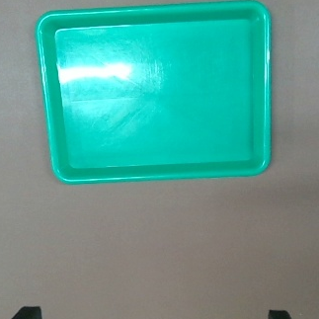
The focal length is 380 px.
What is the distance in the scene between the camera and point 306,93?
588 millimetres

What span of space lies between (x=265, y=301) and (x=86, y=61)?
1.631ft

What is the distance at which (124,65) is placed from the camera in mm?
594

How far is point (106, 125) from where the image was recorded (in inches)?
24.04

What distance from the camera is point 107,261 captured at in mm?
647

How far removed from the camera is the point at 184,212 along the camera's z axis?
62.7 centimetres

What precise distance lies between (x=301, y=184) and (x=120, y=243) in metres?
0.315

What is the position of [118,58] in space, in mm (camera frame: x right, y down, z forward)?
(-62, -151, 593)

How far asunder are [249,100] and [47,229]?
39.0cm

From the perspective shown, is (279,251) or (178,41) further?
(279,251)

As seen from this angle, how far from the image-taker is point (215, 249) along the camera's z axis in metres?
0.635

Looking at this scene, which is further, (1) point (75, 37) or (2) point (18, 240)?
(2) point (18, 240)

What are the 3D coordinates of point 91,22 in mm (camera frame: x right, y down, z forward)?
(-99, -199, 577)

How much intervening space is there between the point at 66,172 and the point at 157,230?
175mm

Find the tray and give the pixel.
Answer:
(158, 90)

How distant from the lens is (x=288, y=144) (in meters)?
0.601

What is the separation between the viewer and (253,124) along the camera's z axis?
0.598m
